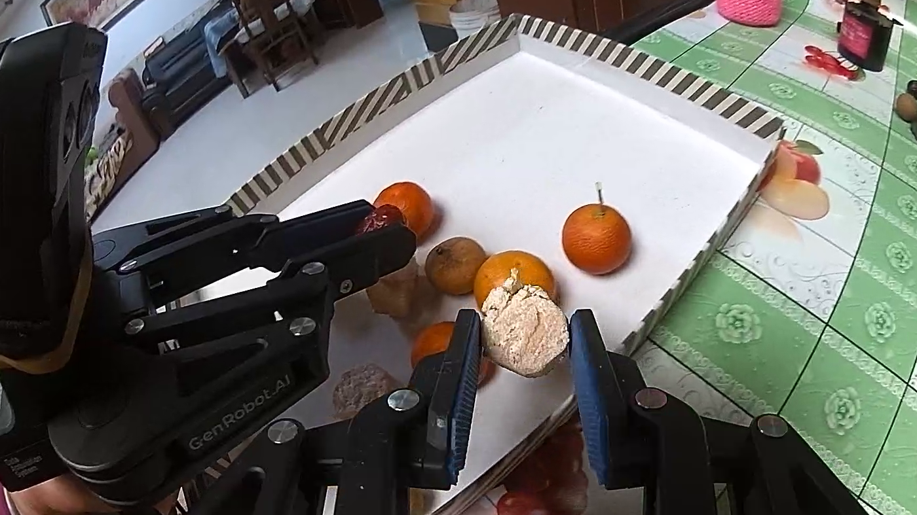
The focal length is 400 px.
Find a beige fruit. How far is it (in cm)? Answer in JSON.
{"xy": [454, 262], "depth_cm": 17.6}
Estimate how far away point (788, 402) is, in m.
0.129
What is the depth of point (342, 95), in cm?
219.8
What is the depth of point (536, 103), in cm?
27.6
